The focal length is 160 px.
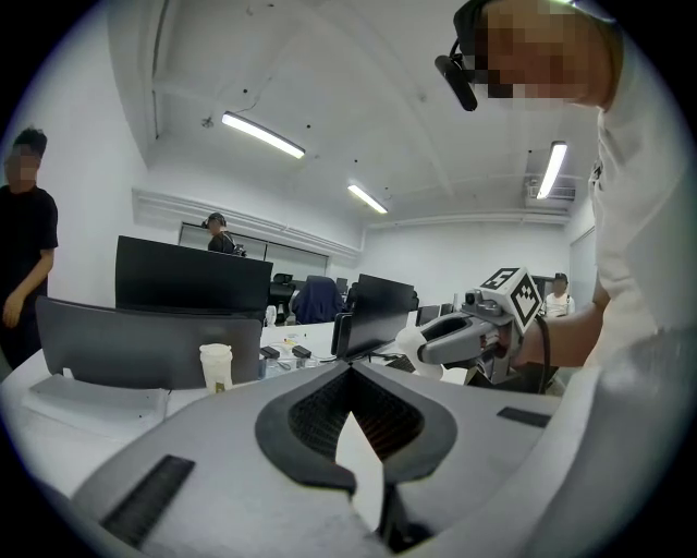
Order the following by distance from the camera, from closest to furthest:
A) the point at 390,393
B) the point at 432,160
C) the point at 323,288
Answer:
the point at 390,393, the point at 323,288, the point at 432,160

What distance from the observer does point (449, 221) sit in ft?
10.440

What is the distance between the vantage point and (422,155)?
2.304m

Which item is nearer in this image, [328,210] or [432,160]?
[432,160]

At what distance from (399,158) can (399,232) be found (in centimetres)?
194.2

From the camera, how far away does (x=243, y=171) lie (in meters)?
2.585

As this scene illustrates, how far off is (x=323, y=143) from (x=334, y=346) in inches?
122.32

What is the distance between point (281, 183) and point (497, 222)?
4712 millimetres

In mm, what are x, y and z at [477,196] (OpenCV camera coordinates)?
(2814, -1802, 2840)

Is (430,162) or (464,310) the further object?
(430,162)

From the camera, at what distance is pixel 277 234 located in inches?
125.01

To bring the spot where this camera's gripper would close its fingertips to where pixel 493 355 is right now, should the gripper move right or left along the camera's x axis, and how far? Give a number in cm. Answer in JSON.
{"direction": "right", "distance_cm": 18.8}

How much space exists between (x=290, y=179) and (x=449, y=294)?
4346 millimetres

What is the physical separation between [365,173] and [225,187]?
277.5cm

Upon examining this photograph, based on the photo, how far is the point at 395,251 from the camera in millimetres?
4145

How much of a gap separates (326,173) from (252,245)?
2.251m

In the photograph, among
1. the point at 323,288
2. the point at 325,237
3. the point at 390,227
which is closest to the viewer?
the point at 323,288

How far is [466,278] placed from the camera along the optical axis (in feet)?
9.884

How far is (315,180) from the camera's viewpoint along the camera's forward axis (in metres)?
3.385

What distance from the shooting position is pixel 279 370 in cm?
61.6

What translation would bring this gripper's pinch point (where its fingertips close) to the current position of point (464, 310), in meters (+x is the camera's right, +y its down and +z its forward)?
(0.177, -0.003, 0.120)

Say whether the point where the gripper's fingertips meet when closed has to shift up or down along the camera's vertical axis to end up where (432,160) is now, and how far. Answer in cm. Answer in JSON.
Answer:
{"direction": "up", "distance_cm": 204.3}

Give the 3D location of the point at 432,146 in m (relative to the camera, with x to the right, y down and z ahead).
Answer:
(1.312, -2.075, 1.996)

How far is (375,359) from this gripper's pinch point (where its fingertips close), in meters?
0.907

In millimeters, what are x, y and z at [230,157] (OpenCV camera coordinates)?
(-2323, -2377, 2355)

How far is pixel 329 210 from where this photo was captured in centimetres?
403.3
